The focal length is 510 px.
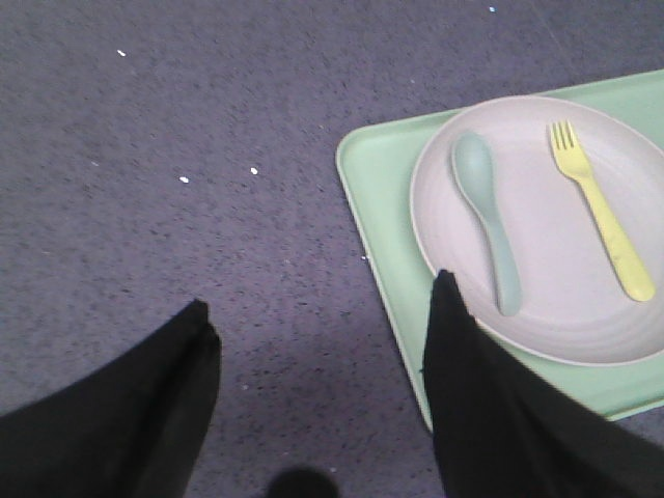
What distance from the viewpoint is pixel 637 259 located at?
0.39 meters

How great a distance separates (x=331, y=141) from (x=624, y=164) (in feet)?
0.81

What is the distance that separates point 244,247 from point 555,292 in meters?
0.24

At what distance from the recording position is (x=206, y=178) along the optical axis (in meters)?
0.42

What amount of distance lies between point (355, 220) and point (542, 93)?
223mm

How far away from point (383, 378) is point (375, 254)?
92 millimetres

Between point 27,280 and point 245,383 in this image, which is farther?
point 27,280

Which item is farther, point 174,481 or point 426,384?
point 426,384

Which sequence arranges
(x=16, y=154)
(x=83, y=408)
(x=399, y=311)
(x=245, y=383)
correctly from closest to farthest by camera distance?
(x=83, y=408)
(x=245, y=383)
(x=399, y=311)
(x=16, y=154)

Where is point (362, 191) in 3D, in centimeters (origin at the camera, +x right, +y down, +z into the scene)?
(2.4, -2.8, 41.6)

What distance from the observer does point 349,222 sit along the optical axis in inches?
16.00

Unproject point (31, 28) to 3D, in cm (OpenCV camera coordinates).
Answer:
(-28.6, -18.8, 48.7)

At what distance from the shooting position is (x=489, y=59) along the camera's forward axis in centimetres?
49.6

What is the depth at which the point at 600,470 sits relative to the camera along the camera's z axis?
0.202 feet

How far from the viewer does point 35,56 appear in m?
0.47

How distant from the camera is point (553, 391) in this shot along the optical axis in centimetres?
8.2

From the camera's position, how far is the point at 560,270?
15.36 inches

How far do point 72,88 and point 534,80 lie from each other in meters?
0.42

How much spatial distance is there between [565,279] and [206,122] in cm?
32.0

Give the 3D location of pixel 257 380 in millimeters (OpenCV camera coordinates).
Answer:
(-51, 105, 346)

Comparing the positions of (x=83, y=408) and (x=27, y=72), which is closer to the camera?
(x=83, y=408)

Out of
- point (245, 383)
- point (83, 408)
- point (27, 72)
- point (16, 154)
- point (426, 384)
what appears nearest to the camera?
point (83, 408)

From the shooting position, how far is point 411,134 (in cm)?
44.5
